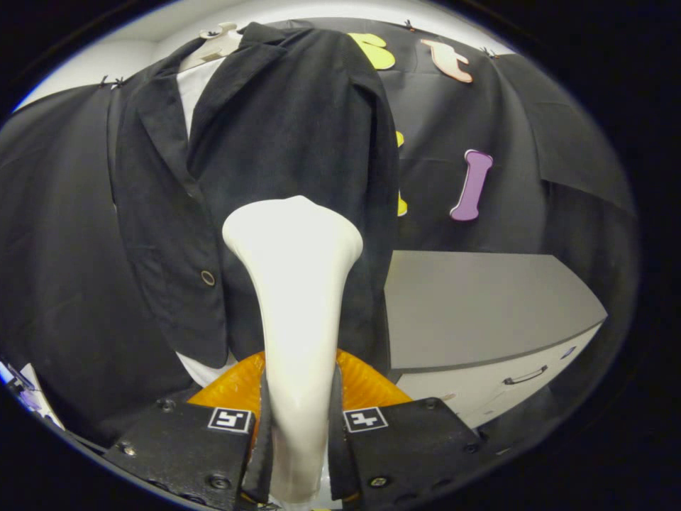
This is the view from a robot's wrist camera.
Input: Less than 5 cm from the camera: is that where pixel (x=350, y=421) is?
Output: No.
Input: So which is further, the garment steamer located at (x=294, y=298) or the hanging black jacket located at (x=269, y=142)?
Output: The hanging black jacket.
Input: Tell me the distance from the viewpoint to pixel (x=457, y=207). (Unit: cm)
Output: About 71.5 cm.
